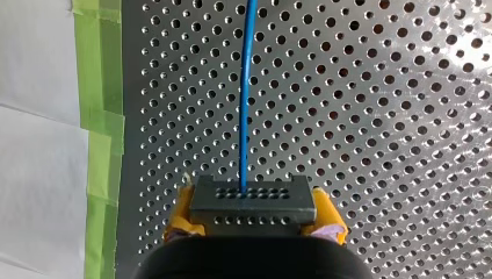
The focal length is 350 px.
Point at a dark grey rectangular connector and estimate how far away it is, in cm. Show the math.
Location: (267, 212)
Endpoints: (190, 205), (313, 205)
Span in pixels = 313 - 190 = 123 px
Real span ≈ 4.1 cm
Depth = focal length * real span / span in pixels = 350 * 4.1 / 123 = 11.7 cm
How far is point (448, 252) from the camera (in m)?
0.361
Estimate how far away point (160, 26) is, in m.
0.331
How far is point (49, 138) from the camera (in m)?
0.403
